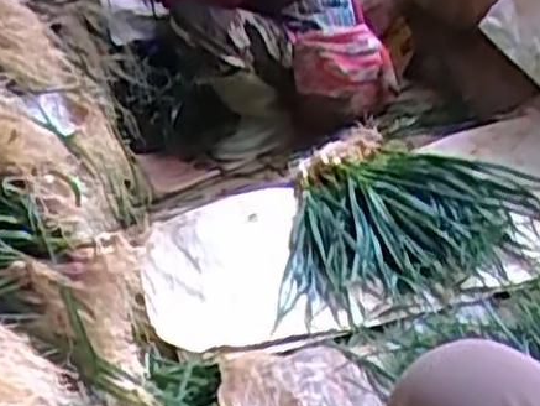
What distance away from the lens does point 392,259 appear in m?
1.408

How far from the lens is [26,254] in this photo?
0.899 m

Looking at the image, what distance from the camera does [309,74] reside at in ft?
6.515

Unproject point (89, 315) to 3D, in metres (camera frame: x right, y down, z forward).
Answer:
(-0.193, 0.120, 0.944)

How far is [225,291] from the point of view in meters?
1.496

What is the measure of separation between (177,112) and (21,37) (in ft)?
2.324

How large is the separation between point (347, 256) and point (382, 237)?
67 mm

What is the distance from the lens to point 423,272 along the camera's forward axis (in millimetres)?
1385

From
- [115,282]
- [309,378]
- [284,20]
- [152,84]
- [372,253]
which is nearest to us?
[115,282]

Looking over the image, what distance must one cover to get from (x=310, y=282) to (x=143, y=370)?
0.336 m

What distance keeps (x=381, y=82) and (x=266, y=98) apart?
270mm

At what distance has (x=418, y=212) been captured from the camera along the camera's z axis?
4.947 ft

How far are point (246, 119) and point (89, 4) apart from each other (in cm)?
48.4

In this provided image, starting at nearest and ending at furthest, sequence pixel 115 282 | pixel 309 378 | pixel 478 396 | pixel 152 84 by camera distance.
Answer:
pixel 478 396, pixel 115 282, pixel 309 378, pixel 152 84

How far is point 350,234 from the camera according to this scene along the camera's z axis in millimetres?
1515

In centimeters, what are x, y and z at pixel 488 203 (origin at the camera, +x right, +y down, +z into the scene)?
(38.3, 0.1, 153.6)

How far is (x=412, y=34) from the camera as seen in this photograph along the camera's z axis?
7.711ft

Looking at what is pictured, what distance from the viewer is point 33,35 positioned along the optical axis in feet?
5.320

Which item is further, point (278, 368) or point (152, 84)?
point (152, 84)

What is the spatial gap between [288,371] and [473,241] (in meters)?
0.486

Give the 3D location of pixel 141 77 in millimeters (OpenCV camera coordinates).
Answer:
(-335, -327, 2301)

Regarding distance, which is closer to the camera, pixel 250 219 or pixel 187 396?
pixel 187 396

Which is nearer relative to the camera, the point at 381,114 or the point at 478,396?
the point at 478,396
